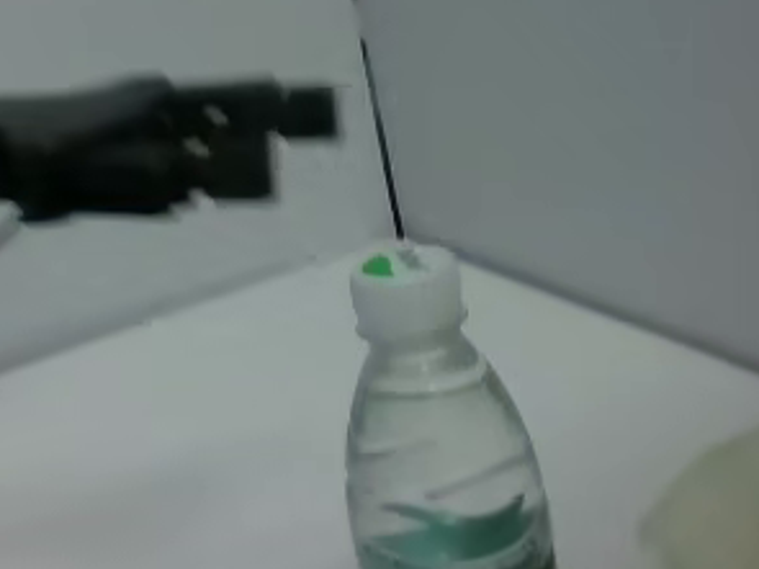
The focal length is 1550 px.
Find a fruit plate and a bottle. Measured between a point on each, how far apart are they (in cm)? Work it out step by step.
Fruit plate: at (755, 529), depth ≈ 54.4 cm
Bottle: at (461, 554), depth ≈ 44.6 cm
Difference in the image plane ≈ 11.1 cm
Depth difference = 54.4 − 44.6 = 9.8 cm
Distance = √(difference in the image plane² + depth difference²) = √(11.1² + 9.8²) = 14.8 cm
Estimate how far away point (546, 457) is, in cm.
69.8
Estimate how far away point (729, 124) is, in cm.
71.0
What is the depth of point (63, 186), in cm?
51.2
